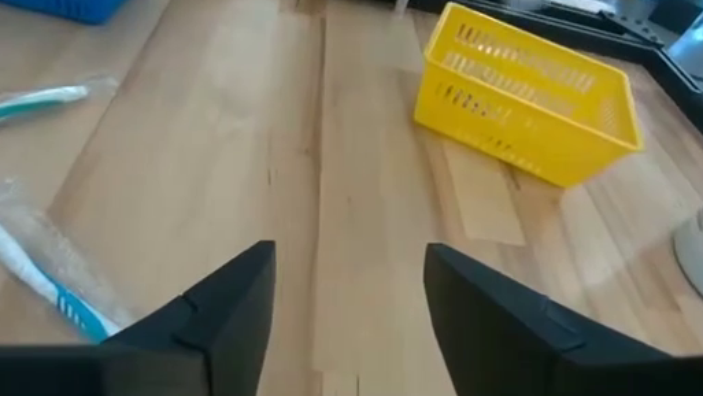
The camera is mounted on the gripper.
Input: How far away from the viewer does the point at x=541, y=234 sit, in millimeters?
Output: It's roughly 300mm from the lens.
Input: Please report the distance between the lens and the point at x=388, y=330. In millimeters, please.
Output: Around 223mm.
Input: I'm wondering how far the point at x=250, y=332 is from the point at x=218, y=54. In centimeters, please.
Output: That's roughly 29.7cm.
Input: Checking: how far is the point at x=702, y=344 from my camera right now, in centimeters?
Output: The depth is 27.7cm.
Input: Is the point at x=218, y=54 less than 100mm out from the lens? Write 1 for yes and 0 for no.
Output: 0
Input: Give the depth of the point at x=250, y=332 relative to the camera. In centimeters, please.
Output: About 7.9cm.
